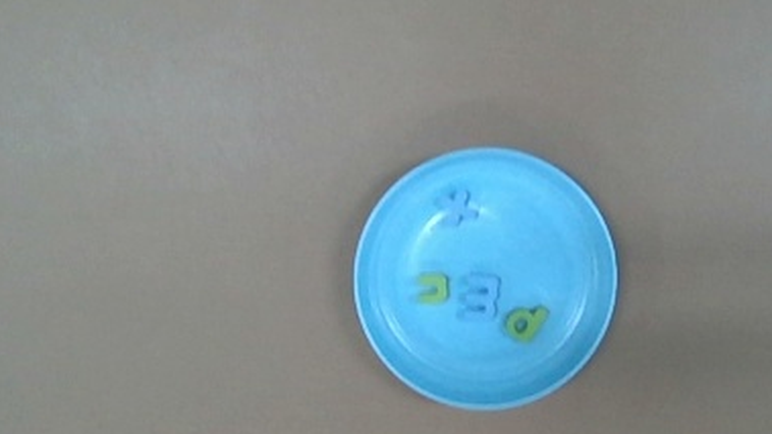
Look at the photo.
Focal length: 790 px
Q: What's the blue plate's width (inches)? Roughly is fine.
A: Around 8 inches, I'd say.
